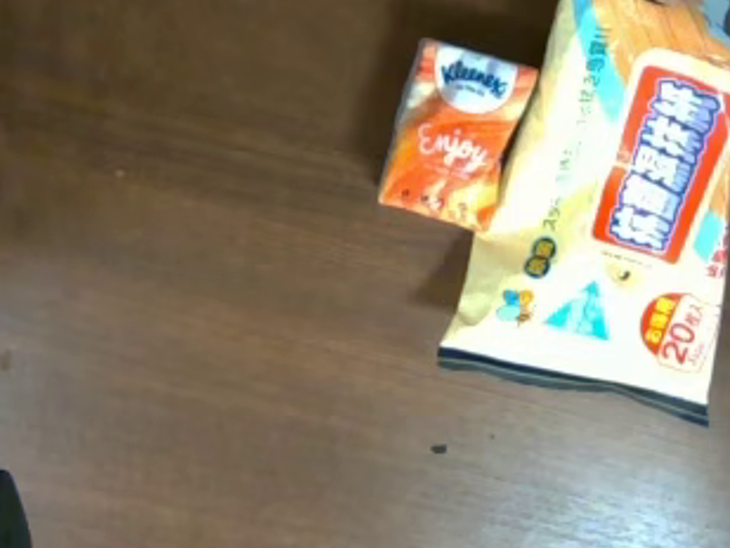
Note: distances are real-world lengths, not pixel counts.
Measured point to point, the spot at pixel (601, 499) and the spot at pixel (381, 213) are 19 cm apart.
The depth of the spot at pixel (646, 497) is 40 cm.
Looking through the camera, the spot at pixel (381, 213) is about 37 cm away.
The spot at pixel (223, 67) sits 35 cm from the camera.
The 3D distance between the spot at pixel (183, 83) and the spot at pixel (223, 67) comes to 2 cm.
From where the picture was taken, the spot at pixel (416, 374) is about 39 cm away.
